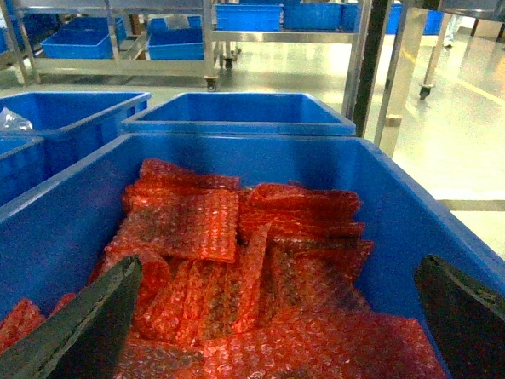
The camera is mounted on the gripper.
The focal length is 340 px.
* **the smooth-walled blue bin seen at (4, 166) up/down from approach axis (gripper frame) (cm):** down 11.3
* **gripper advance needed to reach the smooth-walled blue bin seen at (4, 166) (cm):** 28.8
